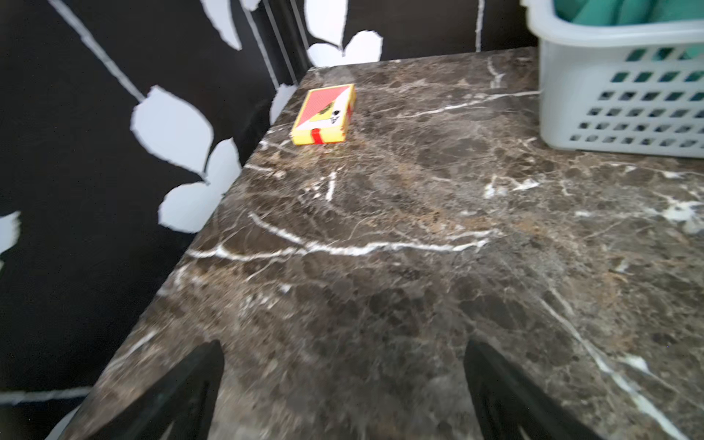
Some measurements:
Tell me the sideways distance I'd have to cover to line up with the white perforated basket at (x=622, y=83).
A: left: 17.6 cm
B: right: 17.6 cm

B

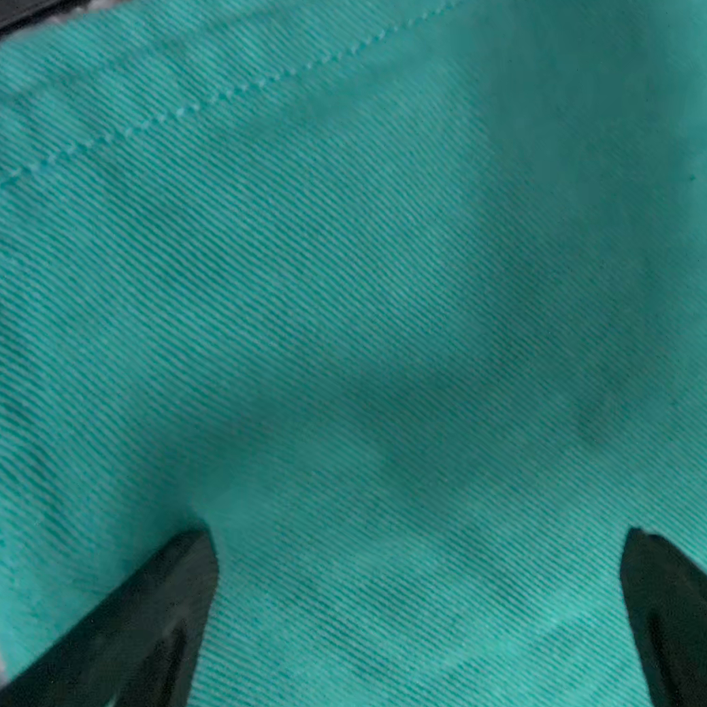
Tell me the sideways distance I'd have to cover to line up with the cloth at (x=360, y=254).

Left: 1.3 cm

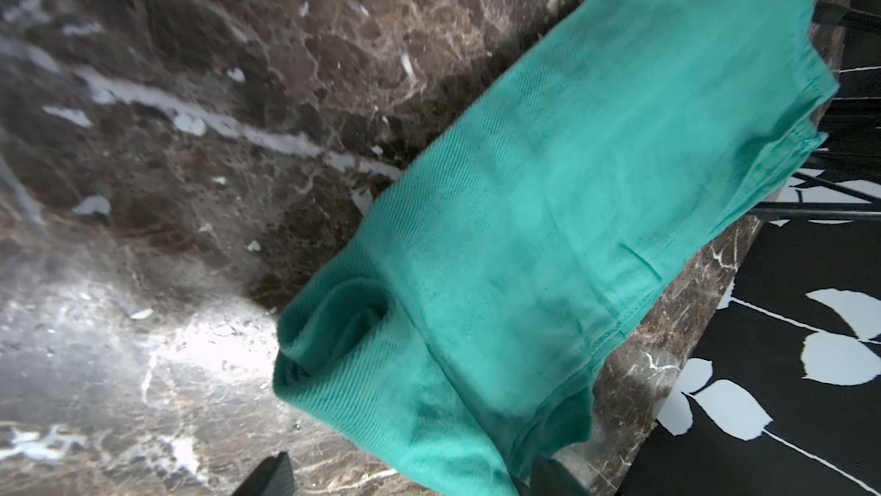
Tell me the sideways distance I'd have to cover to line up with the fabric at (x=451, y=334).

Right: 1.7 cm

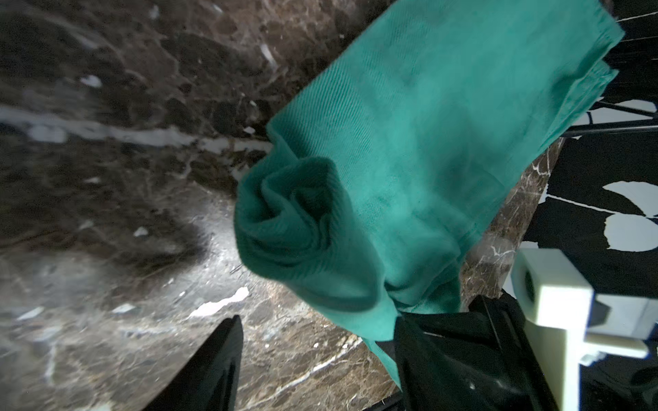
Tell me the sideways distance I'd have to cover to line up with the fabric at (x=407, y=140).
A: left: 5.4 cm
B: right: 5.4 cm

B

